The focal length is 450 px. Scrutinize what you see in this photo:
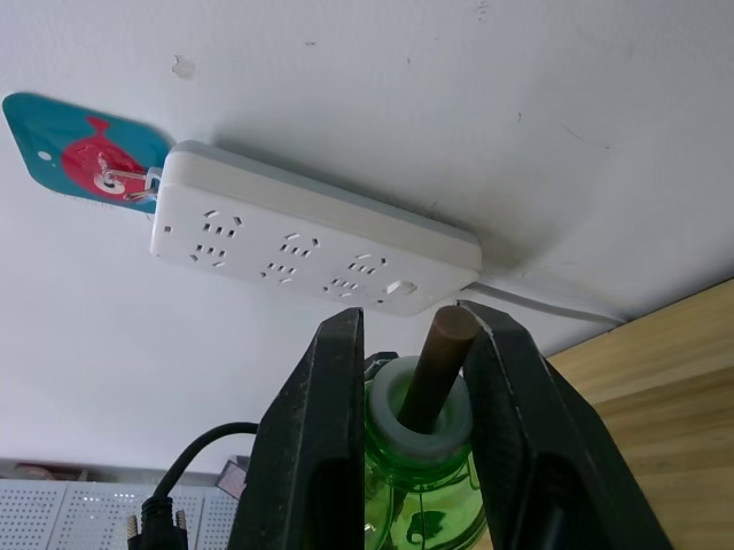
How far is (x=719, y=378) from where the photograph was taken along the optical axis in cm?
28.1

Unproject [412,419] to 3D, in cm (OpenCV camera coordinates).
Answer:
(0.8, 2.6, 8.1)

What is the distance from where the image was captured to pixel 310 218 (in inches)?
8.42

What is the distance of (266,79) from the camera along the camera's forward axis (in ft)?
0.611

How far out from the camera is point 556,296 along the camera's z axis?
339 millimetres

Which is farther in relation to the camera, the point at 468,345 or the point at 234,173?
the point at 234,173

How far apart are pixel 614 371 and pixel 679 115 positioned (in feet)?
0.727

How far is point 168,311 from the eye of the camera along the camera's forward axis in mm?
354

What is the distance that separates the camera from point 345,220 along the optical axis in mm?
222

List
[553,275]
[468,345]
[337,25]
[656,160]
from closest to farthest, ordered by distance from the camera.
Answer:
1. [468,345]
2. [337,25]
3. [656,160]
4. [553,275]

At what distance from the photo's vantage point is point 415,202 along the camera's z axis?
0.250m

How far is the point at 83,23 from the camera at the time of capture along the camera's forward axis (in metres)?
0.161

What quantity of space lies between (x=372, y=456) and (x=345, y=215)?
0.154 metres

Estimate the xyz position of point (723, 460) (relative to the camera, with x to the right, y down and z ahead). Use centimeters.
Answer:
(21.8, 11.2, 27.0)

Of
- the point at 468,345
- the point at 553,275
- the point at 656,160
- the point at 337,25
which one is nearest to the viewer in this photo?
the point at 468,345

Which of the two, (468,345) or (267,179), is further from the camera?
(267,179)

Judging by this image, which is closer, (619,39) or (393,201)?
(619,39)

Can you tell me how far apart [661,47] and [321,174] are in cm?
15.5

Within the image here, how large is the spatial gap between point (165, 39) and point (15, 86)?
7.1cm

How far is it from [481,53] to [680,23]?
0.233 feet

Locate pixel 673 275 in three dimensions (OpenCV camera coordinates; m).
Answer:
(0.220, -0.001, 0.316)

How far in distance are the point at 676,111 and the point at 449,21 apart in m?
0.114

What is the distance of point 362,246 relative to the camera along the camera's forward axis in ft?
0.762
